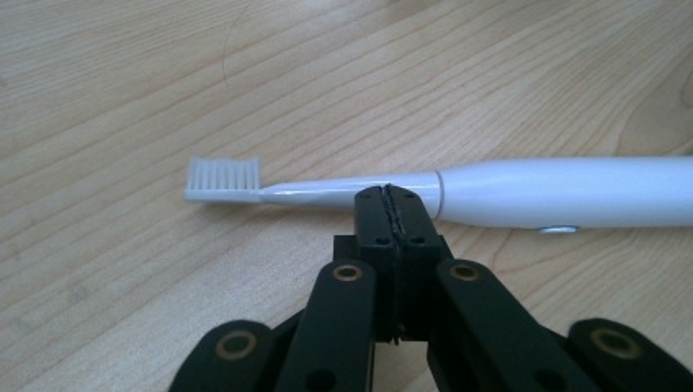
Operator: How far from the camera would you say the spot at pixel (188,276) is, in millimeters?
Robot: 114 millimeters
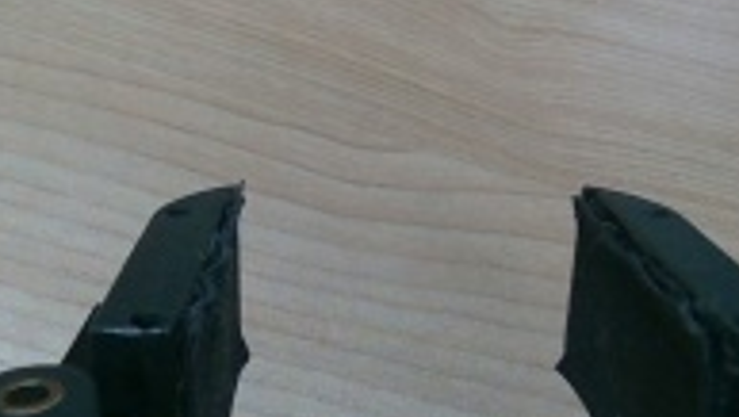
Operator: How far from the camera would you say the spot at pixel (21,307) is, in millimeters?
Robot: 152 millimeters
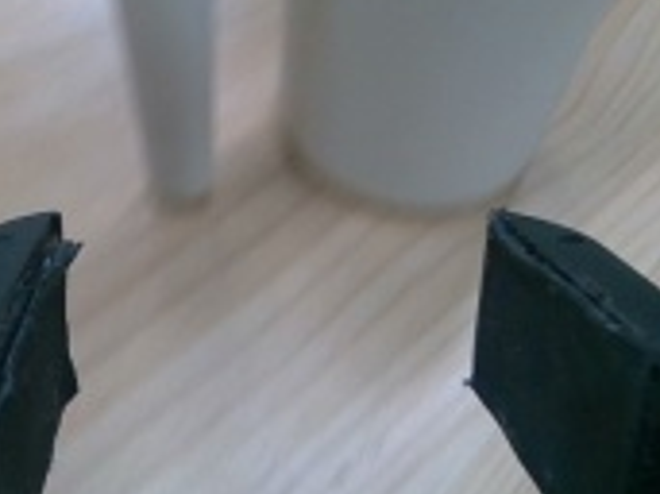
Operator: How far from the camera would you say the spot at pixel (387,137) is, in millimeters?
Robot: 210 millimeters
